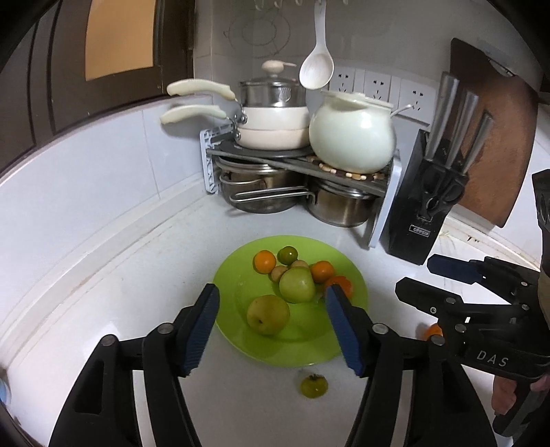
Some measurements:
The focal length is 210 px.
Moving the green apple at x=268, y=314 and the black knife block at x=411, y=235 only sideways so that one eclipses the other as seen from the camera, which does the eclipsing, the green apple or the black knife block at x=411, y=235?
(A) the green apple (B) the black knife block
A
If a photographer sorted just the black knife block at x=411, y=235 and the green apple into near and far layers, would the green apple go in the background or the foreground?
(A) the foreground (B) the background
A
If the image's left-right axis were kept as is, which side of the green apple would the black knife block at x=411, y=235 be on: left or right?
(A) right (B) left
A
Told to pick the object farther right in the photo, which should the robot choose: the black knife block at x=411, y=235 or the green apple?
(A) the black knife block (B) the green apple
A
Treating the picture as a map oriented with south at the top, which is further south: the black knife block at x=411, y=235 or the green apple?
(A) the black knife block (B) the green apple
A
